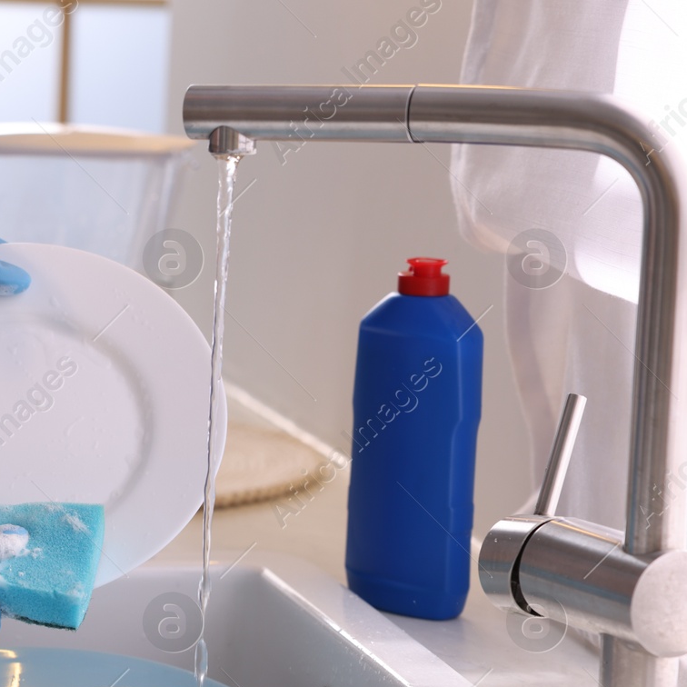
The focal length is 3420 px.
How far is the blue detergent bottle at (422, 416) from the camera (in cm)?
200.6
